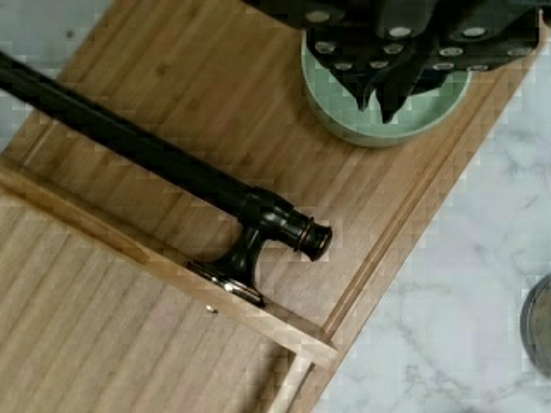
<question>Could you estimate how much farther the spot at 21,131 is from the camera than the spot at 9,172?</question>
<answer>~89 millimeters</answer>
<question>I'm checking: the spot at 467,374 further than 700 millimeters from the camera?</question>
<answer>no</answer>
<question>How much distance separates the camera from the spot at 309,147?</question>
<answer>~401 millimeters</answer>
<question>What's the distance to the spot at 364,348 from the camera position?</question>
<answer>~400 millimeters</answer>
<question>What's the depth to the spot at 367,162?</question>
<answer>~398 millimeters</answer>
